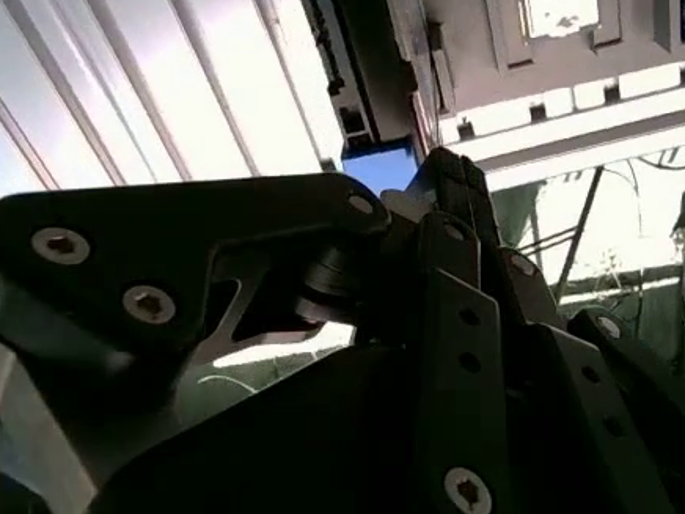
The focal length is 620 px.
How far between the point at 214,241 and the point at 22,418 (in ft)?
0.104

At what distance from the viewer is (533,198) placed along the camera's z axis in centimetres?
130.1

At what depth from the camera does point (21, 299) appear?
71 millimetres

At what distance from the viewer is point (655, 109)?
0.319 metres

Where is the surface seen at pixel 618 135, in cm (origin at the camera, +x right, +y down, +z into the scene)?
(15.3, -6.7, 32.9)

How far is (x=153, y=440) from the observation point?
74 mm

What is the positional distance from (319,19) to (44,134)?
255 mm

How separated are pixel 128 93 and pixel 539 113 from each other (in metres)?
0.221

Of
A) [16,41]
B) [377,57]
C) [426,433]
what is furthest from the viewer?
[16,41]

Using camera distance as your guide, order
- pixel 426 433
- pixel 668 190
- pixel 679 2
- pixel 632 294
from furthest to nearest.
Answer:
1. pixel 632 294
2. pixel 668 190
3. pixel 679 2
4. pixel 426 433

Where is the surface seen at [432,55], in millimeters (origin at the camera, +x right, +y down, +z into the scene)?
(40, -88, 268)

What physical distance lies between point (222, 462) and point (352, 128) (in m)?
0.121

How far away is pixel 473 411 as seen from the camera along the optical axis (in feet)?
0.250

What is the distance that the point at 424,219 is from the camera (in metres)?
0.122

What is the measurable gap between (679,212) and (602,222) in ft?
0.558

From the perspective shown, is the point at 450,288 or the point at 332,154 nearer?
the point at 450,288

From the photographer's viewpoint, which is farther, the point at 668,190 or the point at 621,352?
the point at 668,190

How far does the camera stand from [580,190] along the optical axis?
128.2 cm

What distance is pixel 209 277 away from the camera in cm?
8.4

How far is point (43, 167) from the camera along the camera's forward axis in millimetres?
370

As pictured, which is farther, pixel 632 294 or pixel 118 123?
pixel 632 294

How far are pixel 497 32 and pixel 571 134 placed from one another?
0.266ft

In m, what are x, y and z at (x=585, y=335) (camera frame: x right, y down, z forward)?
(0.046, 0.015, 0.115)
